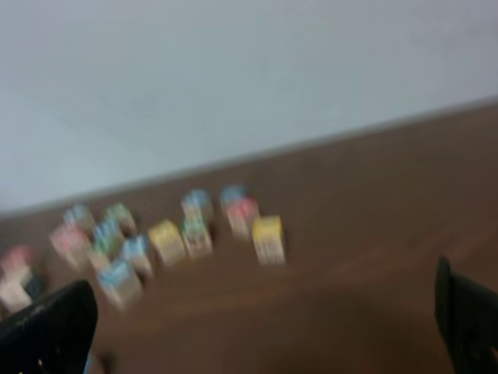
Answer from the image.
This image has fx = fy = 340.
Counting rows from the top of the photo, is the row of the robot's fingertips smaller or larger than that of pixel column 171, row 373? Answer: Smaller.
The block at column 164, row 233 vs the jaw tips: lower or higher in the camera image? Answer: Higher.
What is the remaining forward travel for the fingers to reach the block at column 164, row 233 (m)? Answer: Around 0.273 meters.
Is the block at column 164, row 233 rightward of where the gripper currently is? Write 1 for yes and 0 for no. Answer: 0
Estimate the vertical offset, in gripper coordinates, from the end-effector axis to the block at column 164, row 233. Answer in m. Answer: Down: 0.150 meters.
